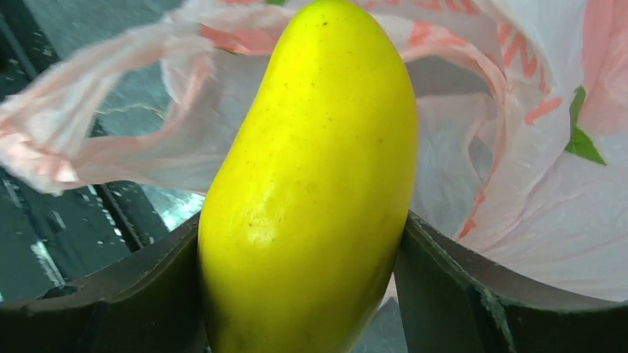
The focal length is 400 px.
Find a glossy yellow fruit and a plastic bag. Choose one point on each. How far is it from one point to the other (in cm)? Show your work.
Glossy yellow fruit: at (304, 213), depth ≈ 9.7 cm
Plastic bag: at (563, 181), depth ≈ 17.5 cm
Gap in the image plane ≈ 11.2 cm
Depth gap = 17.5 - 9.7 = 7.8 cm
Total distance = √(gap in the image plane² + depth gap²) = √(11.2² + 7.8²) = 13.6 cm
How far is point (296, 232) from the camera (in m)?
0.097
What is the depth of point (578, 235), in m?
0.170
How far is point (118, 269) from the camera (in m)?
0.088
